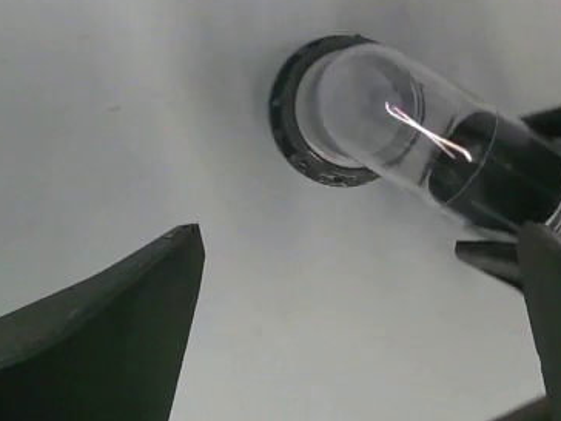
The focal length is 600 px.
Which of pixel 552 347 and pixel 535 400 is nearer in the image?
pixel 552 347

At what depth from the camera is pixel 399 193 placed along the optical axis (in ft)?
1.01

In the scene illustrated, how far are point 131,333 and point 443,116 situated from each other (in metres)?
0.15

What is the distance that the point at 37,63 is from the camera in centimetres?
26.1

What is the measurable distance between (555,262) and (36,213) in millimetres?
218

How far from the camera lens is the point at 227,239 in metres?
0.29

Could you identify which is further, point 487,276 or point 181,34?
point 487,276

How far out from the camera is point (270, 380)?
30.0 cm

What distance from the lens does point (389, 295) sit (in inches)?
12.27

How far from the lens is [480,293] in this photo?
326 millimetres

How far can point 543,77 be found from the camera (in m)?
0.32

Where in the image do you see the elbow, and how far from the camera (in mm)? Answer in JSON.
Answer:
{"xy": [399, 128], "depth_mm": 224}

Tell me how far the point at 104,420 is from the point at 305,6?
0.23 meters

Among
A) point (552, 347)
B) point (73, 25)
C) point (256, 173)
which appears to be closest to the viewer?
point (552, 347)

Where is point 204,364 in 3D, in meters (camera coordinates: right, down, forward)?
(-0.034, 0.070, 0.291)

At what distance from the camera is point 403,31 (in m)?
0.30

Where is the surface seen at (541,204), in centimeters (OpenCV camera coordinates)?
(10.1, -0.2, 22.2)

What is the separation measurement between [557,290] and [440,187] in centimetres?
11.7
